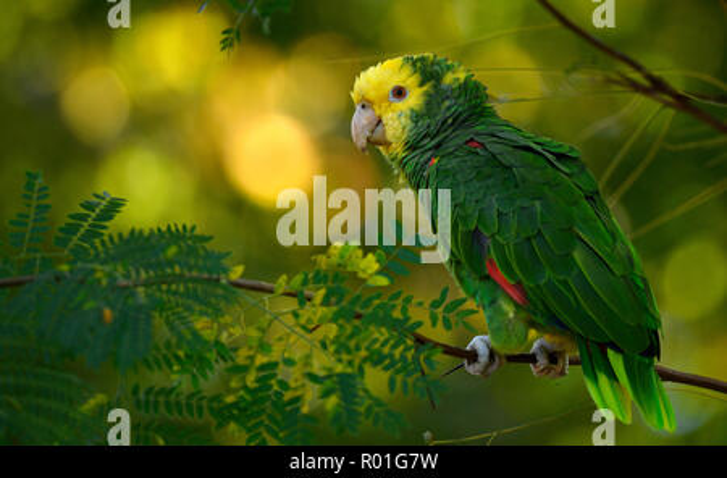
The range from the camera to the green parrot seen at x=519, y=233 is 79 centimetres.
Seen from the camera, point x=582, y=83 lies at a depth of 70 centimetres.
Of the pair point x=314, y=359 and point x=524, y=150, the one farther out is point x=524, y=150.
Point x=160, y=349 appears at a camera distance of 59 centimetres.
